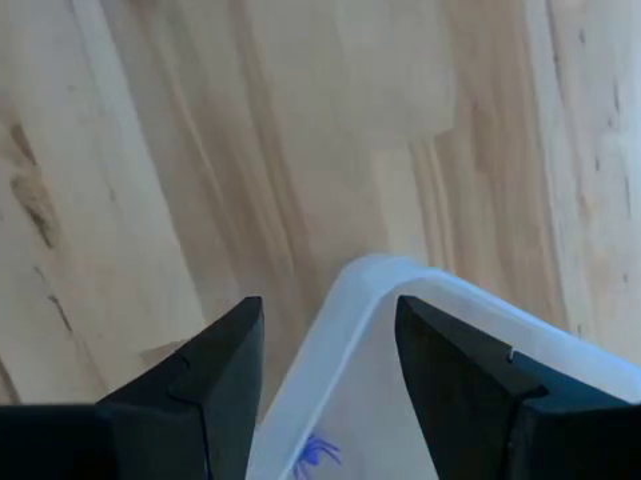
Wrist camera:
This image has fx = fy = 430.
the purple spider up/down offset (gripper frame) (cm): down 10.9
the purple spider depth (cm): 20.6
